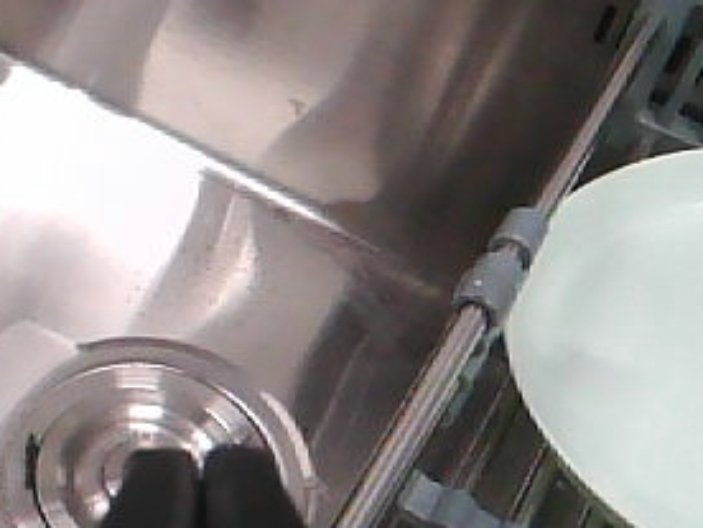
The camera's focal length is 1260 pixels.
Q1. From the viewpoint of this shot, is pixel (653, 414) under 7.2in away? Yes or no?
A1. no

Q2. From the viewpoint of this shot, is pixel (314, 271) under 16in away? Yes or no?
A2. no

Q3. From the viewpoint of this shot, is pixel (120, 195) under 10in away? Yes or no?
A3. no

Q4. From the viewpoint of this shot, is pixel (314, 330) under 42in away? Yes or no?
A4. yes

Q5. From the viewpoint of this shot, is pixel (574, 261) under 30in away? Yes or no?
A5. yes

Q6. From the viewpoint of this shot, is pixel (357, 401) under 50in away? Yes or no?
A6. yes

